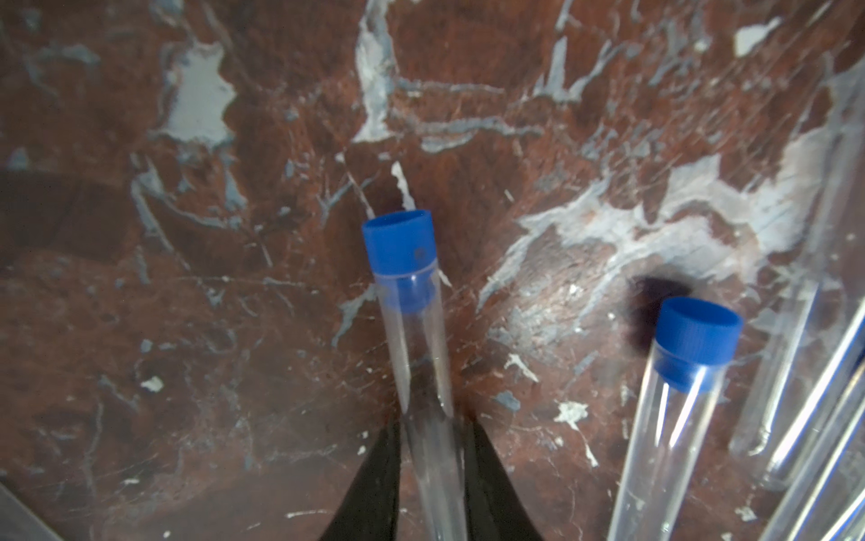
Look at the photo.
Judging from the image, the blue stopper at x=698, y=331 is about 2.2 cm long.
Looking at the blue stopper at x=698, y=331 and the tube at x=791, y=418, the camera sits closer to the blue stopper.
